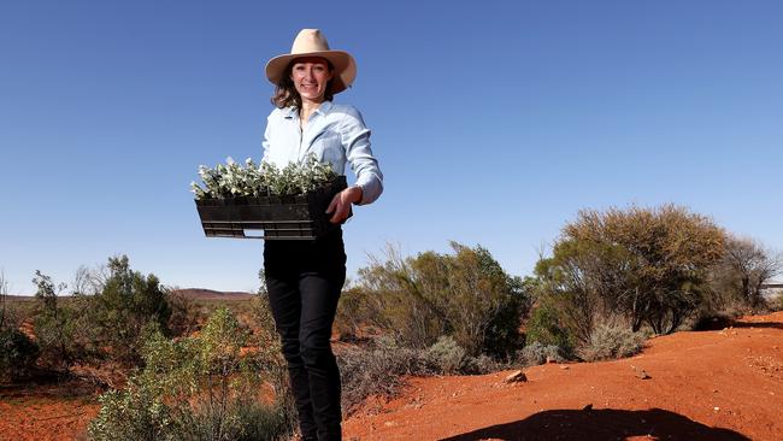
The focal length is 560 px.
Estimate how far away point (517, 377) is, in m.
6.000
